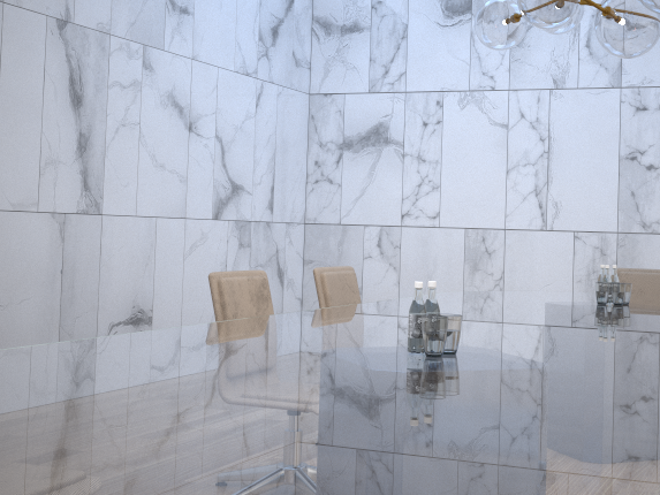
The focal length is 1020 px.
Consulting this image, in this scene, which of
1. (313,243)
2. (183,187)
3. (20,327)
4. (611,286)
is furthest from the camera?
(313,243)

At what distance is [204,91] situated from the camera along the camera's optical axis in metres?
8.24

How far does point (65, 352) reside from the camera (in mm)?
2906

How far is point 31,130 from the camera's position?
654 cm

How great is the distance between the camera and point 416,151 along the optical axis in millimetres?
9377

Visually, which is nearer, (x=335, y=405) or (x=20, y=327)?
(x=335, y=405)

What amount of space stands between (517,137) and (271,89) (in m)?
2.25

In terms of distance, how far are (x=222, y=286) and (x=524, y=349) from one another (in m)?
1.71

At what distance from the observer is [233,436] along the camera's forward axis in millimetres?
1797

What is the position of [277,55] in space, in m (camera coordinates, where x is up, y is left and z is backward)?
(1.74, 0.48, -9.26)

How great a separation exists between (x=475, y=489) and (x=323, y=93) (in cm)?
857

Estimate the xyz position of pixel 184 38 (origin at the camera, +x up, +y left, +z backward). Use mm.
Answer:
(1620, 1119, -7963)

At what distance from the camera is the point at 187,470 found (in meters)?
1.55

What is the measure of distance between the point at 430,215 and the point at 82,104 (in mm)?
3554

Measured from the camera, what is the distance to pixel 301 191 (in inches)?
385

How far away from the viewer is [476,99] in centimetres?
912

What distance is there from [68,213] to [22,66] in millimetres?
1026

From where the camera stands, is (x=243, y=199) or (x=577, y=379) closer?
(x=577, y=379)

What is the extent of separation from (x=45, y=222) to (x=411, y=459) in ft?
17.8

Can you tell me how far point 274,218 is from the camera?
9350mm

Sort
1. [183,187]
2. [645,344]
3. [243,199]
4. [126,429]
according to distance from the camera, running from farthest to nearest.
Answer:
[243,199] → [183,187] → [645,344] → [126,429]

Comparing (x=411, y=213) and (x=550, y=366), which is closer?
(x=550, y=366)

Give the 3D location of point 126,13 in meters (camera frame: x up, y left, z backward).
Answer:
(1.66, 1.44, -7.31)
